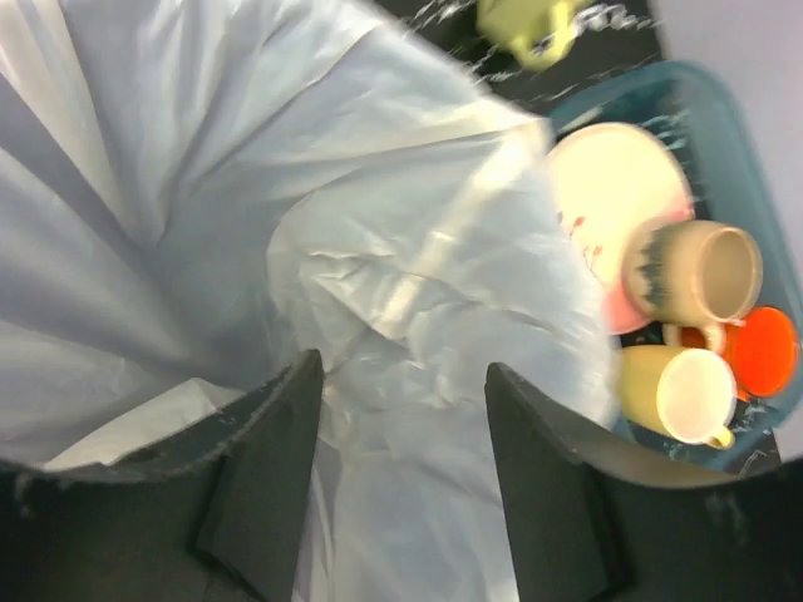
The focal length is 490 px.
The along-axis distance from the fingertips to the plate at pixel (614, 188) works out to 325 millimetres.
The lateral correction needed for the plate at pixel (614, 188) is to the right.
